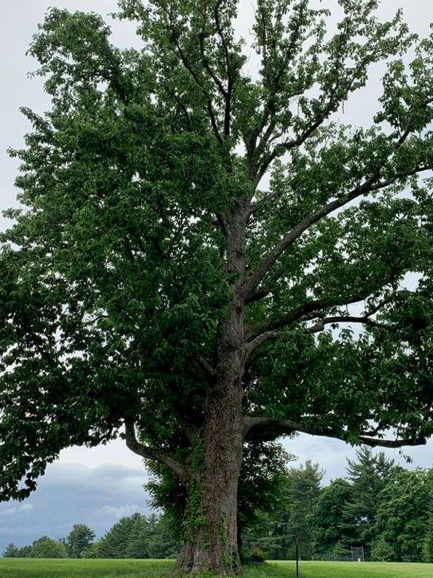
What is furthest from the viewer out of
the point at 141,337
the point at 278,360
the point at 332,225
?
the point at 332,225

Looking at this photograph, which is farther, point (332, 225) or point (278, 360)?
point (332, 225)

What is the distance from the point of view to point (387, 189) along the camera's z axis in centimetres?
2076

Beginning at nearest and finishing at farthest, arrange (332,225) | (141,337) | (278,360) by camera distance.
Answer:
(141,337), (278,360), (332,225)

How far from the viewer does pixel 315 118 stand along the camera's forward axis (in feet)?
69.8

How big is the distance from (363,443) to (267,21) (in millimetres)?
14495

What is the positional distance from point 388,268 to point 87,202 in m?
9.10

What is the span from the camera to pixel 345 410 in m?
17.4

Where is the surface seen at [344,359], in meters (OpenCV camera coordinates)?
(3.88, 2.14, 18.08)

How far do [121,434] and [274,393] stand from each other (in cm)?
527

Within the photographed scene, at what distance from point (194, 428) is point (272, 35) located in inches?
541

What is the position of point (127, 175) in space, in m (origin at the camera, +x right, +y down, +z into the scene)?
(-2.38, -3.03, 15.69)

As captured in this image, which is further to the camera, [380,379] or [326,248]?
[326,248]

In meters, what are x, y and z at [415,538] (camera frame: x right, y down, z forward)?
(23.19, 28.94, 70.07)

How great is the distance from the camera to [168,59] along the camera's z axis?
64.0 feet

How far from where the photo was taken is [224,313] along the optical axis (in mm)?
15589

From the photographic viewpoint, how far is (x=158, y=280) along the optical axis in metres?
14.8

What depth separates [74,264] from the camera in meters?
16.3

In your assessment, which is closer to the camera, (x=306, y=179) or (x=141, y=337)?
(x=141, y=337)

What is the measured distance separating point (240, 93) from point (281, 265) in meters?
6.33

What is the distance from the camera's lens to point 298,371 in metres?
18.7

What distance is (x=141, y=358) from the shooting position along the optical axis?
16.8 metres

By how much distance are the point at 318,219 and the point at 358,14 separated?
23.7ft
